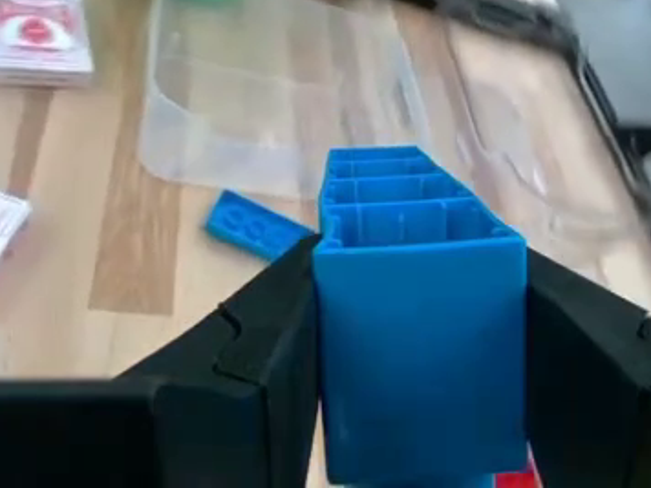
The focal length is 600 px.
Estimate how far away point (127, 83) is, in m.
0.442
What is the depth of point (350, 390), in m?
0.088
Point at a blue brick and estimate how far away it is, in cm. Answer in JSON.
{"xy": [242, 223], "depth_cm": 39.9}
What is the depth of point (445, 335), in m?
0.087
